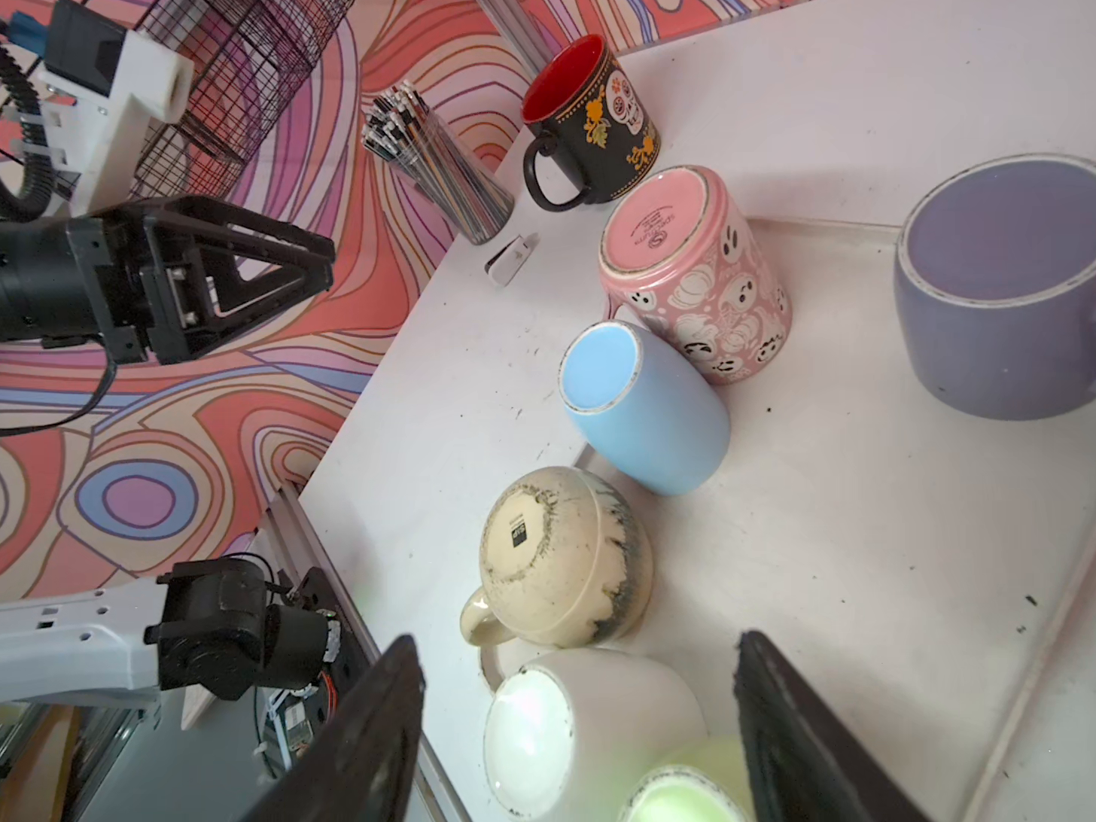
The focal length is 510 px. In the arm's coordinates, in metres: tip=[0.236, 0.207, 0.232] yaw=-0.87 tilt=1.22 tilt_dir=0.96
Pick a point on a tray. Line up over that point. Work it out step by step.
Tray: at (892, 529)
Spot straight below the gripper: (834, 736)
Offset right in the image ≈ 0.054 m
Offset up in the image ≈ 0.080 m
Image right, in the arm's axes = (cos(yaw), sin(yaw)) = (cos(-0.87), sin(-0.87)) = (0.645, -0.764)
Image up, in the arm's axes = (-sin(yaw), cos(yaw)) = (0.764, 0.645)
Move = offset right × image right + offset up × image up = 0.054 × (0.645, -0.764) + 0.080 × (0.764, 0.645) = (0.096, 0.010) m
Goal = tip + move = (0.236, 0.207) + (0.096, 0.010) = (0.332, 0.217) m
Length of the move = √(0.096² + 0.010²) = 0.097 m
Lined up already (within 0.02 m)? 0.097 ≥ 0.02, so no
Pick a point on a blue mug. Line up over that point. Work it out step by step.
Blue mug: at (646, 409)
Spot straight below the gripper: (834, 736)
Offset right in the image ≈ -0.036 m
Offset up in the image ≈ 0.137 m
Image right, in the arm's axes = (cos(yaw), sin(yaw)) = (cos(-0.87), sin(-0.87)) = (0.645, -0.764)
Image up, in the arm's axes = (-sin(yaw), cos(yaw)) = (0.764, 0.645)
Move = offset right × image right + offset up × image up = -0.036 × (0.645, -0.764) + 0.137 × (0.764, 0.645) = (0.081, 0.116) m
Goal = tip + move = (0.236, 0.207) + (0.081, 0.116) = (0.317, 0.323) m
Length of the move = √(0.081² + 0.116²) = 0.141 m
Lined up already (within 0.02 m)? 0.141 ≥ 0.02, so no
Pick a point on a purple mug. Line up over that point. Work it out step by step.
Purple mug: at (1022, 293)
Spot straight below the gripper: (834, 736)
Offset right in the image ≈ 0.127 m
Offset up in the image ≈ 0.122 m
Image right, in the arm's axes = (cos(yaw), sin(yaw)) = (cos(-0.87), sin(-0.87)) = (0.645, -0.764)
Image up, in the arm's axes = (-sin(yaw), cos(yaw)) = (0.764, 0.645)
Move = offset right × image right + offset up × image up = 0.127 × (0.645, -0.764) + 0.122 × (0.764, 0.645) = (0.175, -0.018) m
Goal = tip + move = (0.236, 0.207) + (0.175, -0.018) = (0.411, 0.189) m
Length of the move = √(0.175² + (-0.018)²) = 0.176 m
Lined up already (within 0.02 m)? 0.176 ≥ 0.02, so no
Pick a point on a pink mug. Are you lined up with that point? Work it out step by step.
Pink mug: at (681, 263)
Spot straight below the gripper: (834, 736)
Offset right in the image ≈ 0.008 m, ignoring height (the point only appears left of the landing spot because of the viewpoint)
Offset up in the image ≈ 0.193 m
Image right, in the arm's axes = (cos(yaw), sin(yaw)) = (cos(-0.87), sin(-0.87)) = (0.645, -0.764)
Image up, in the arm's axes = (-sin(yaw), cos(yaw)) = (0.764, 0.645)
Move = offset right × image right + offset up × image up = 0.008 × (0.645, -0.764) + 0.193 × (0.764, 0.645) = (0.153, 0.118) m
Goal = tip + move = (0.236, 0.207) + (0.153, 0.118) = (0.389, 0.325) m
Length of the move = √(0.153² + 0.118²) = 0.193 m
Lined up (within 0.02 m)? 0.193 ≥ 0.02, so no
